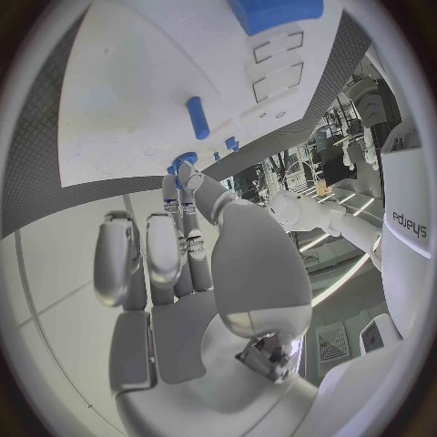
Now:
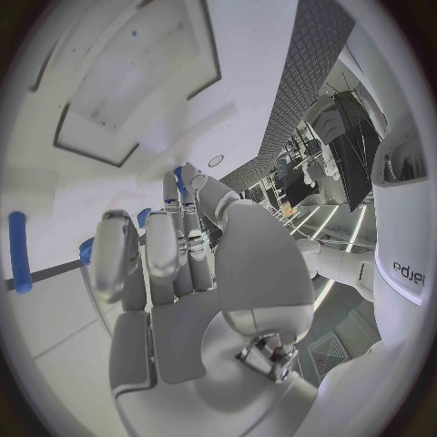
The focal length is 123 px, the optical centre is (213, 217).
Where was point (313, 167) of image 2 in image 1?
[354, 148]
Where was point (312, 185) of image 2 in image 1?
[351, 168]
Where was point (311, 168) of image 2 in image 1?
[352, 150]
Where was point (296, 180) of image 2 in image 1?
[335, 158]
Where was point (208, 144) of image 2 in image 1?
[281, 93]
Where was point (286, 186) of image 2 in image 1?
[323, 162]
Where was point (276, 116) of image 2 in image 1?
[321, 85]
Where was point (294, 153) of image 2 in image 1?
[335, 128]
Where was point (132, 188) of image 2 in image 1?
[233, 107]
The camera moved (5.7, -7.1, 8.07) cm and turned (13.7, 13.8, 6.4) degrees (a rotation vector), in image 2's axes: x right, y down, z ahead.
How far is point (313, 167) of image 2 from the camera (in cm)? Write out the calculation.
Same point in image 1: (354, 148)
Lens distortion: too large to triangulate
Depth by eye ≈ 166.2 cm
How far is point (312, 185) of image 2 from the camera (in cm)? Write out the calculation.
Same point in image 1: (351, 168)
Lens distortion: too large to triangulate
Depth by eye ≈ 229.7 cm
